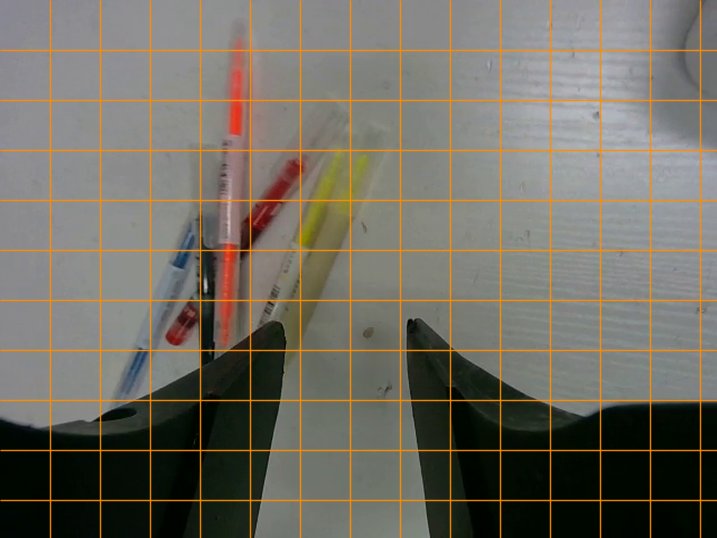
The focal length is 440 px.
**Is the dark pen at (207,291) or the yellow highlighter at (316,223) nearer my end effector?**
yellow highlighter

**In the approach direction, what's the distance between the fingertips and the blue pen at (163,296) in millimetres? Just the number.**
52

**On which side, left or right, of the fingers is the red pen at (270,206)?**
left

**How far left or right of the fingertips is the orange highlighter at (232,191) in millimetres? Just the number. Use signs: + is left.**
52

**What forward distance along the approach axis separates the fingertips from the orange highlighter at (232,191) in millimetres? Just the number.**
74

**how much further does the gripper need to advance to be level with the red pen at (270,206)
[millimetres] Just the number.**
71

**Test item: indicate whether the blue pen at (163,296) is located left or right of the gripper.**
left

